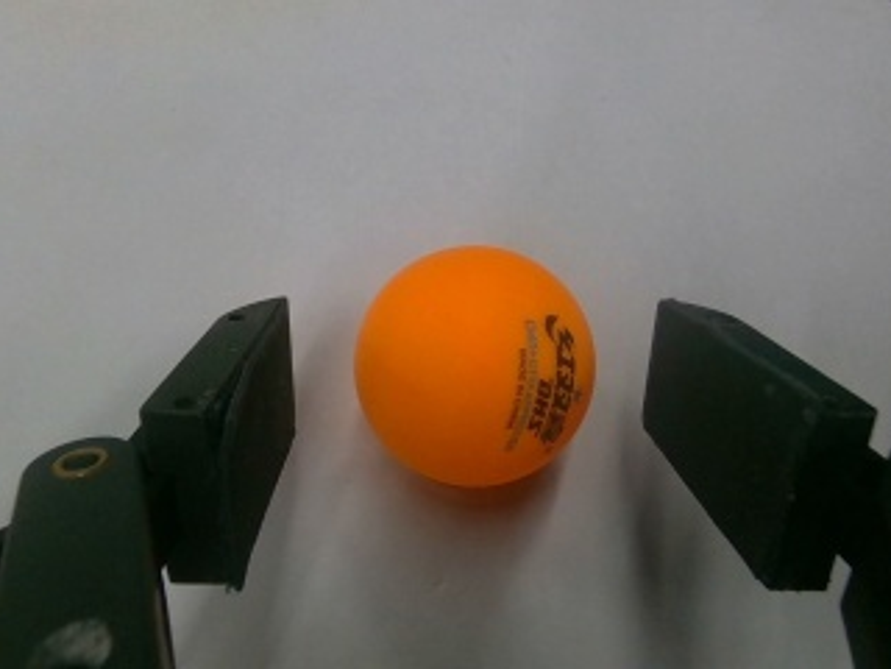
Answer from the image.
Say the depth of the orange ball. I need it in m. Round it. Tell me briefly.
Answer:
The orange ball sits about 0.09 metres away.
Can I get the width of the orange ball? I need it in m. Round it. Tell me briefly.
Answer:
About 0.04 metres, judging by the image.
